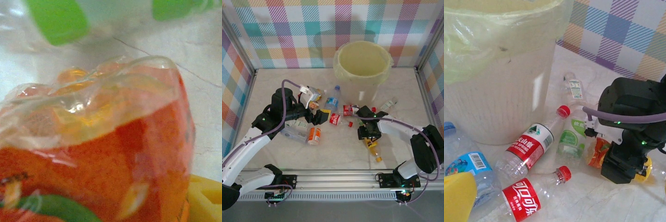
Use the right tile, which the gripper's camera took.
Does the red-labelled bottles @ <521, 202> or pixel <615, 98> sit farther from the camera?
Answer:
The red-labelled bottles @ <521, 202>
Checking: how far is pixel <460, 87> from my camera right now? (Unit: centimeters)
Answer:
31.0 centimeters
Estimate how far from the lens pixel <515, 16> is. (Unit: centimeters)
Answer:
23.6 centimeters
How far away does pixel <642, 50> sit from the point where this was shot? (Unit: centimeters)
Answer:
67.8 centimeters
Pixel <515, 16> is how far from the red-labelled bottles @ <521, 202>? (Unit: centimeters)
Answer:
27.6 centimeters
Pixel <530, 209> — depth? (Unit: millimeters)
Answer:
317 millimeters
